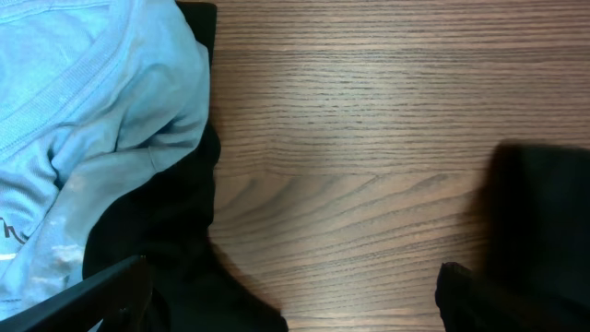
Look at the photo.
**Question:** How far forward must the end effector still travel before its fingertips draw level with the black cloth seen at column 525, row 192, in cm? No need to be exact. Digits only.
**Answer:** 13

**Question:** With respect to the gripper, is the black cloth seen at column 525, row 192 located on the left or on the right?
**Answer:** right

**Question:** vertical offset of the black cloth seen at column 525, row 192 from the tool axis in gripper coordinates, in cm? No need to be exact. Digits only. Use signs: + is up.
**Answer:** -5

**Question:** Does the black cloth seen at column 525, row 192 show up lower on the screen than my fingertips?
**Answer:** no

